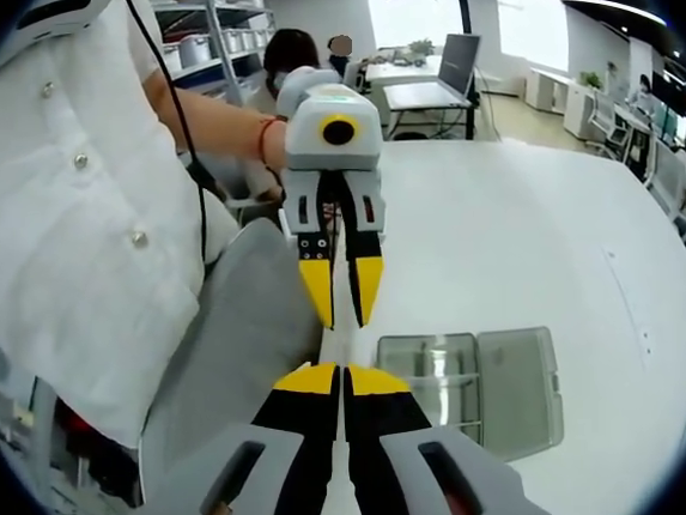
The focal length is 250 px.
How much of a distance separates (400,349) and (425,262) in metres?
0.152

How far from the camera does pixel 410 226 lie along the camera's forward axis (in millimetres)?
455

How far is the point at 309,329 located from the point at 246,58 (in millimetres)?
2958

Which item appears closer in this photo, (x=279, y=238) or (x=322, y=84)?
(x=322, y=84)

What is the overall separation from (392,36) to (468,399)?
4.772 metres

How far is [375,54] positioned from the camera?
2840 mm

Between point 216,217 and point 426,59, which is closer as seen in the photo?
point 216,217

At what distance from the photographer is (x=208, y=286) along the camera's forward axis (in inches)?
9.90

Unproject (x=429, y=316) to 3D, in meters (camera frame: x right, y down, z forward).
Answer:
(0.120, 0.083, 0.332)

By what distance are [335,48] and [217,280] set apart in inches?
139.46

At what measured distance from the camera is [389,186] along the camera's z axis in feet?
1.805

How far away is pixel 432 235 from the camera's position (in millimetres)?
430

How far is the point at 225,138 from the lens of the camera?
28.2cm

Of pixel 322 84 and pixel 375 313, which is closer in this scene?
pixel 322 84

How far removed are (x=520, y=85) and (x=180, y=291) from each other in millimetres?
5487

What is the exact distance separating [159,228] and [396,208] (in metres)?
0.422

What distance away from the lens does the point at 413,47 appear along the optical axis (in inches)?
83.66

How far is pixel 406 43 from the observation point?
3007mm

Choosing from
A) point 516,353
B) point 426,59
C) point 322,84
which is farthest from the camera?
point 426,59

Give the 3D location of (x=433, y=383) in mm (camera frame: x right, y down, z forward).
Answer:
(110, 154, 267)

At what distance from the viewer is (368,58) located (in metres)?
2.669

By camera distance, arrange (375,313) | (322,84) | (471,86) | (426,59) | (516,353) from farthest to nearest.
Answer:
(426,59), (471,86), (375,313), (516,353), (322,84)

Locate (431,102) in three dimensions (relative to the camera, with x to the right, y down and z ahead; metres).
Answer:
(0.276, -0.479, 0.645)
